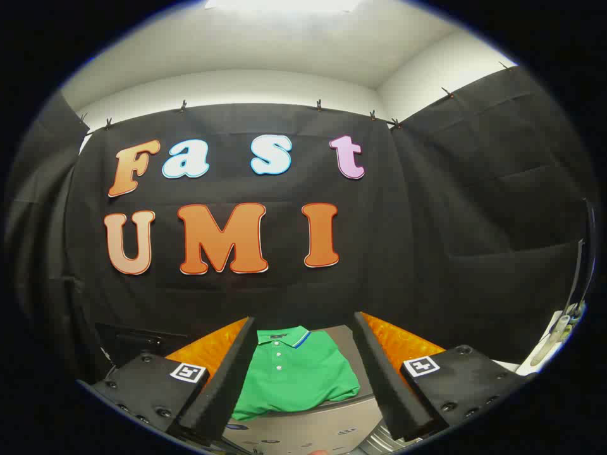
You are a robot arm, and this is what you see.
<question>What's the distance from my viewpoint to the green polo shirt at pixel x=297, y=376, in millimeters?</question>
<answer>256 mm.</answer>
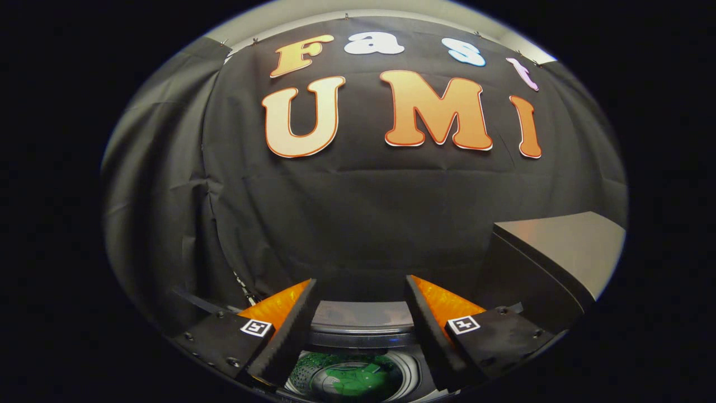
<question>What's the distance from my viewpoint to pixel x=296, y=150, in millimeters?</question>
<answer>579 mm.</answer>
